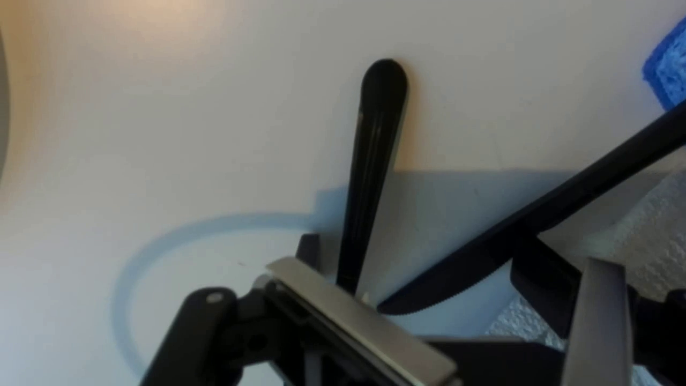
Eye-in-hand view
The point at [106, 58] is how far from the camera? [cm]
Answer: Somewhere near 13.7 centimeters.
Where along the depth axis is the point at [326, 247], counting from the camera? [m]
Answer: Estimated at 0.156 meters.
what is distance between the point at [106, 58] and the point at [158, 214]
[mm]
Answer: It comes to 58 millimeters.
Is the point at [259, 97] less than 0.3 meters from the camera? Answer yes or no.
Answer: Yes
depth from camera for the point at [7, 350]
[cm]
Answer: About 16.5 centimeters.
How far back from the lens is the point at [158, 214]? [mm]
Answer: Depth: 151 millimeters.
